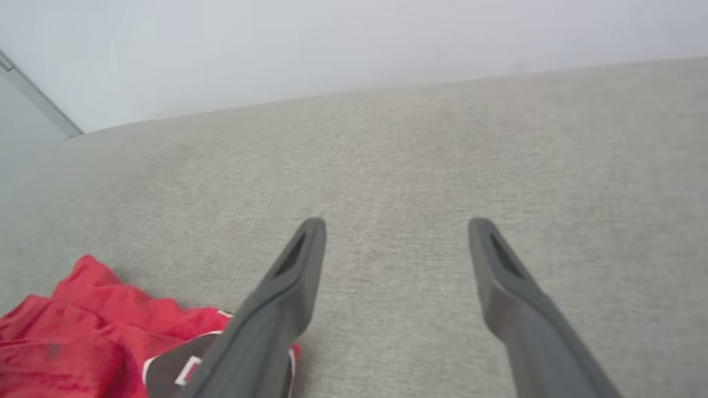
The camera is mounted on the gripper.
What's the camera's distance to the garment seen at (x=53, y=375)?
Roughly 18.9cm.

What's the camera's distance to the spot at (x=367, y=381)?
Roughly 17.9cm.

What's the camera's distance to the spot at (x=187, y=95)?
Roughly 77.6cm.

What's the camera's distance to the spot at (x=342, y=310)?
Roughly 21.0cm.

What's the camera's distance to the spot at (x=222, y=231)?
Roughly 29.6cm.

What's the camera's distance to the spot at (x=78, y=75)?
Roughly 84.9cm.

